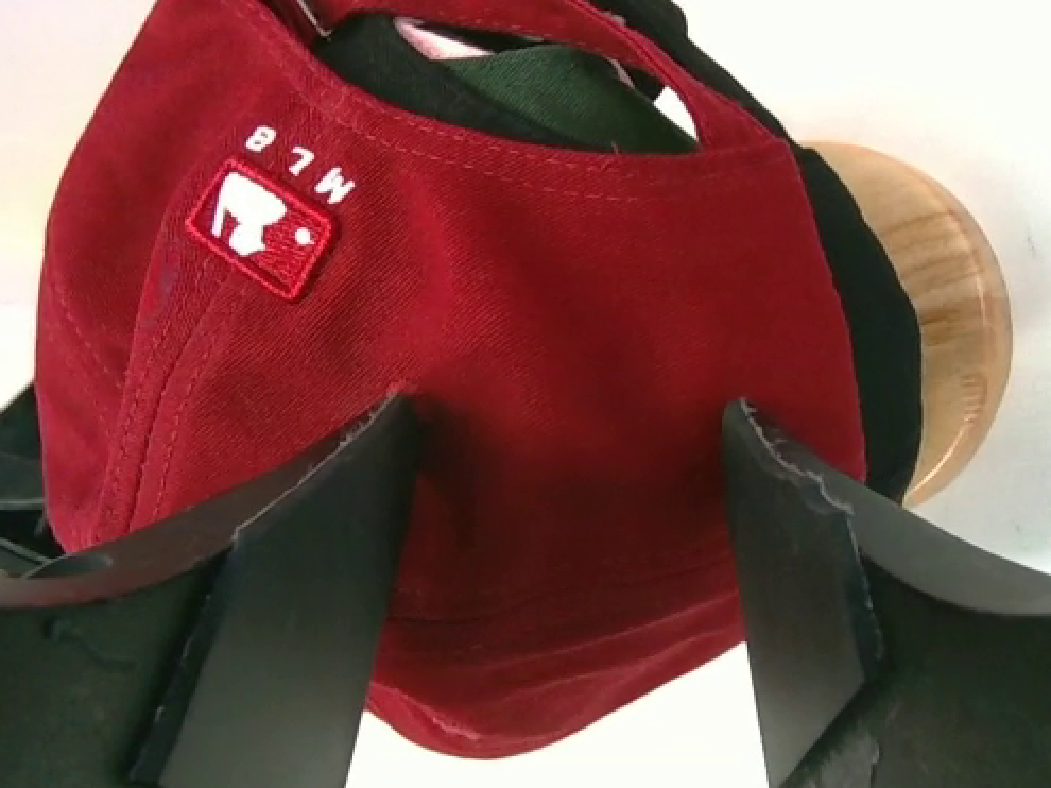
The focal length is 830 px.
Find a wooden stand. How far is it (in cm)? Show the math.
Location: (939, 251)
Edges: (892, 159), (972, 456)
Apparent size = sqrt((972 - 892)**2 + (456 - 159)**2) = 308 px
Physical size ~ 11.4 cm
Depth = focal length * physical size / apparent size = 830 * 11.4 / 308 = 30.7 cm
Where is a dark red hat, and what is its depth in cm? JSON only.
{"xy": [279, 249], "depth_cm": 14.1}
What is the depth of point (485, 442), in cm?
13.8
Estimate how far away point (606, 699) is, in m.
0.16
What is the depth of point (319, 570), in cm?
9.8
